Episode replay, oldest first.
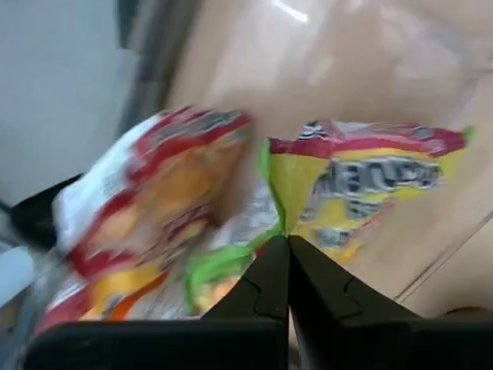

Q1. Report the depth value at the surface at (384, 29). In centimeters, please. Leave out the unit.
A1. 18.4

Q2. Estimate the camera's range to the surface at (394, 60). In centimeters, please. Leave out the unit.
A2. 18.9

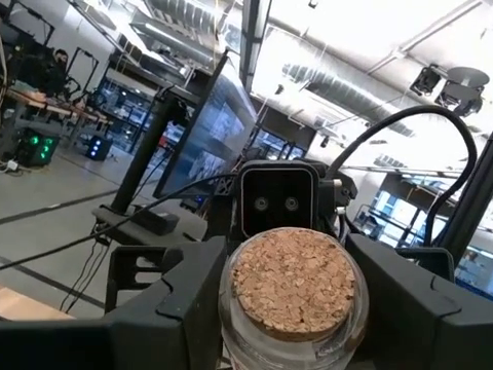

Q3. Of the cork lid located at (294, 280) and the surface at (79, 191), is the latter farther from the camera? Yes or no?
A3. Yes.

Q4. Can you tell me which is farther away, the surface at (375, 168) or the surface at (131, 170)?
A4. surface at (375, 168)

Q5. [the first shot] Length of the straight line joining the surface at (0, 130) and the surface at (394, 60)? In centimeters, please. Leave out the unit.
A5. 160.7

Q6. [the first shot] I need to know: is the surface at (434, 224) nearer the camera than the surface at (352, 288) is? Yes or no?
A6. No.

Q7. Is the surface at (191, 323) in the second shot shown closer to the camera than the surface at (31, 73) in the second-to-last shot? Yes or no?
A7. Yes.

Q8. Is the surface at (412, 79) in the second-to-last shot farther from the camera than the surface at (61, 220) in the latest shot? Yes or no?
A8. No.

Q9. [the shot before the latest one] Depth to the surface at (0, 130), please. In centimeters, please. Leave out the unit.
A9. 136.3

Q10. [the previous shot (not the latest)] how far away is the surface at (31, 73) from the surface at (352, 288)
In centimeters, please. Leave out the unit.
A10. 146.8

